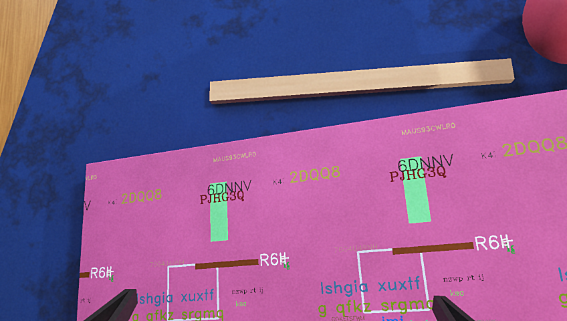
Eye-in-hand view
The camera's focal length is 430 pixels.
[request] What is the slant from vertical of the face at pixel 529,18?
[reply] 2°.
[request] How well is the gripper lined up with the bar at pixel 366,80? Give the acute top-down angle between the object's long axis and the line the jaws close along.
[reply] 2°.
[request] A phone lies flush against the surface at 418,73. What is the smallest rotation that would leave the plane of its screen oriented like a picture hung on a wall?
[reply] 90°.
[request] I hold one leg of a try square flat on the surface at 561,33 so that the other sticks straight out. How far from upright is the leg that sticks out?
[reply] 64°.
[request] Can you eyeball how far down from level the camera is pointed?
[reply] 73°.
